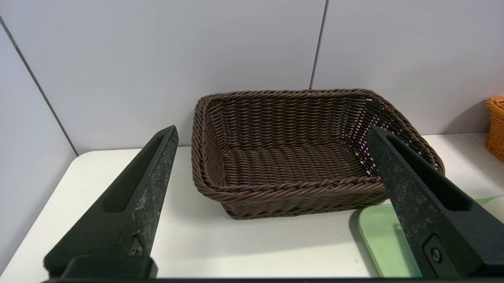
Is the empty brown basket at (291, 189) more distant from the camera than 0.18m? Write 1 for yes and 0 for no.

1

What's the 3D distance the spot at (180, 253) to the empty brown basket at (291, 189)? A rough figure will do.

0.16m

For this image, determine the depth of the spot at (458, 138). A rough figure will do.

0.51m

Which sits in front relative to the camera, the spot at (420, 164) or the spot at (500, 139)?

the spot at (420, 164)

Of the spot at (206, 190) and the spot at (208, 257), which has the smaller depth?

the spot at (206, 190)

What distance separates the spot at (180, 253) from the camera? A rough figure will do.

0.31m

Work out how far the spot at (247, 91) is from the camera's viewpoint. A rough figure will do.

0.40m

